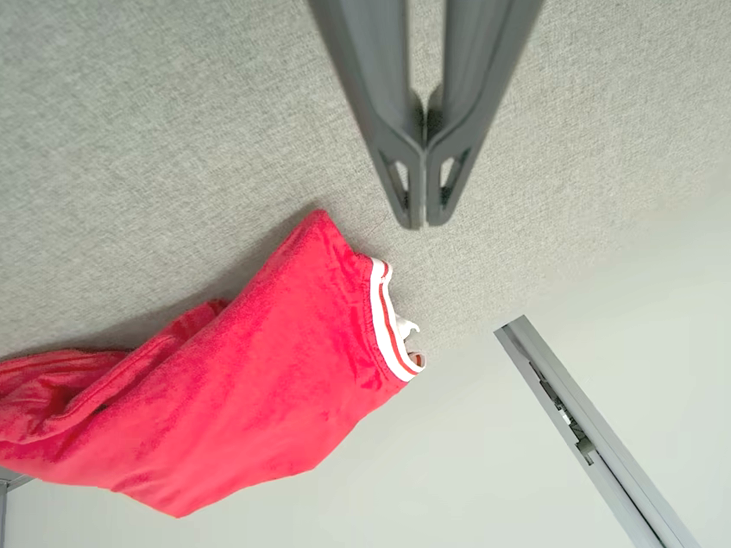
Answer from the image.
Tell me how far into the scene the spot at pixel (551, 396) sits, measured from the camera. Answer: 0.507m
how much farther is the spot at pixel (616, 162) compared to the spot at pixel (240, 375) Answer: 0.056m
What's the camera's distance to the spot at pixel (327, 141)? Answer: 0.197m
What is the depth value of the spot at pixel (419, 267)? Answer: 0.274m
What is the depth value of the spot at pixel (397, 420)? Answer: 0.567m
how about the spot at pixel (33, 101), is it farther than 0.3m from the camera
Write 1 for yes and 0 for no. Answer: 0
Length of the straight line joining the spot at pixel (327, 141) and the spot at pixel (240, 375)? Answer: 0.117m
